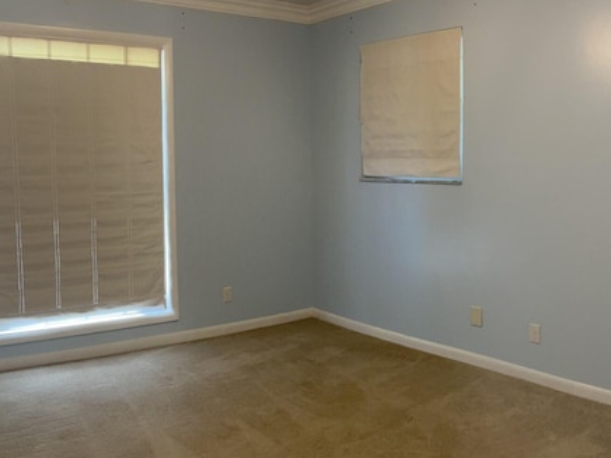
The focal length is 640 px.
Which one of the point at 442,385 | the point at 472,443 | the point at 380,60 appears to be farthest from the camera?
the point at 380,60

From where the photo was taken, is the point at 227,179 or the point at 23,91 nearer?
the point at 23,91

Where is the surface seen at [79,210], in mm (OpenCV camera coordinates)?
(-1517, -121, 4378)

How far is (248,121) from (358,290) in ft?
5.20

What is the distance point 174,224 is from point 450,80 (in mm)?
2203

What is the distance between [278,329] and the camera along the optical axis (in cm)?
514

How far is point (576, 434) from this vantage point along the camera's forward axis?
310 centimetres

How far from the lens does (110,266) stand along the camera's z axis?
4.53m

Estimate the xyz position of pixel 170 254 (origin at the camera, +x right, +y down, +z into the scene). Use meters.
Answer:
(-0.99, 0.19, 4.76)

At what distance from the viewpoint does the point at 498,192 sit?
393 centimetres

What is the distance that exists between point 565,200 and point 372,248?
1646mm

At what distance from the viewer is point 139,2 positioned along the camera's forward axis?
4.51 metres

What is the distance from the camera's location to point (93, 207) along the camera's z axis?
4.43 meters

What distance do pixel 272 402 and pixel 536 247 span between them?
1.79 meters

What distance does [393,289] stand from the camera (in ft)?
15.5

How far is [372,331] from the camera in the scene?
16.2 feet

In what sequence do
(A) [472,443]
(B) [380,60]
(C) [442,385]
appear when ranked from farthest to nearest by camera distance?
(B) [380,60]
(C) [442,385]
(A) [472,443]

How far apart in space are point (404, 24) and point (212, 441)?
3.01 meters

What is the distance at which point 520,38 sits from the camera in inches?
147

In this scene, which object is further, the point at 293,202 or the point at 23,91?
the point at 293,202

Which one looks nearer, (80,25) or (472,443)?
(472,443)

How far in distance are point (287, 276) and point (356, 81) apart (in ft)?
5.50

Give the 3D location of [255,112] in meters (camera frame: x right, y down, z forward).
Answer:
(-0.39, -0.91, 5.08)
